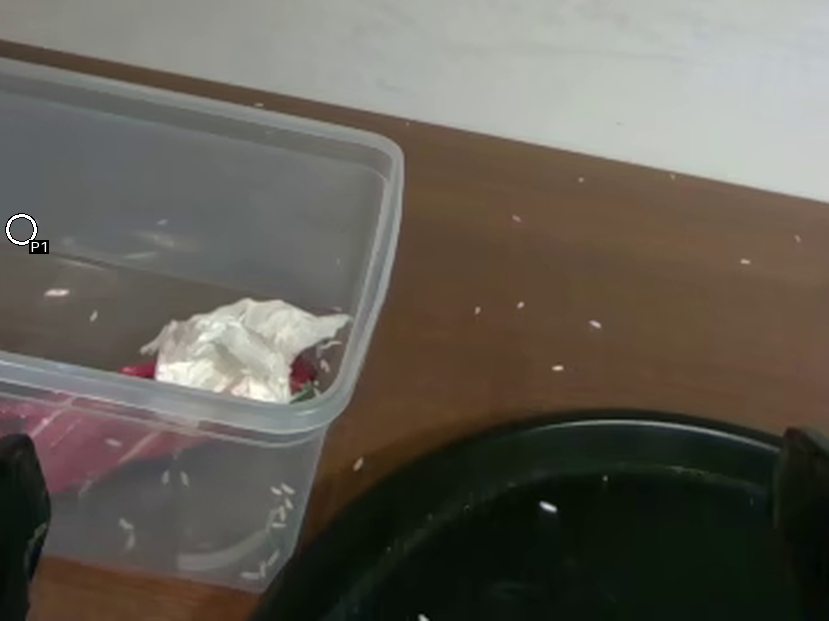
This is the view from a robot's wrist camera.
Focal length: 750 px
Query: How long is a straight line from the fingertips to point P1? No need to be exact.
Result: About 36cm.
